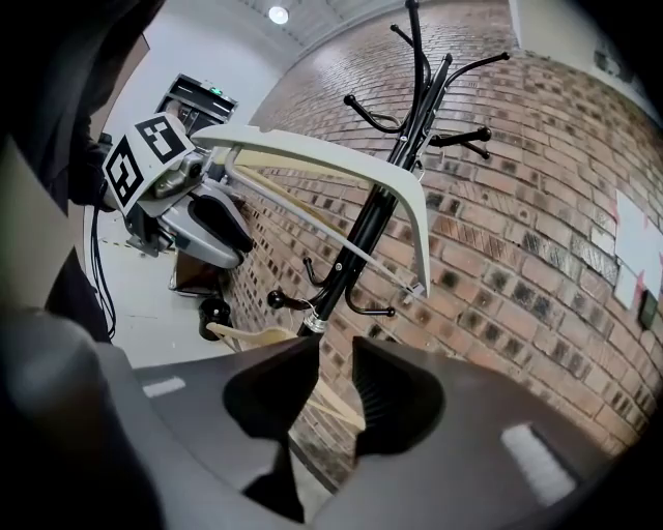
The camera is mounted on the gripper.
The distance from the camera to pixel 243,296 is 1065 mm.
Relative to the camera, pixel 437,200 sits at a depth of 376 mm.
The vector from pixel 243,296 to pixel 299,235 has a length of 717 mm.
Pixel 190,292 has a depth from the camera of 1065 mm.
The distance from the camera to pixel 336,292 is 271 mm.
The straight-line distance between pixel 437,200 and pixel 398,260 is 205 mm.
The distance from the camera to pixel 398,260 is 428 mm.
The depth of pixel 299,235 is 730 mm.
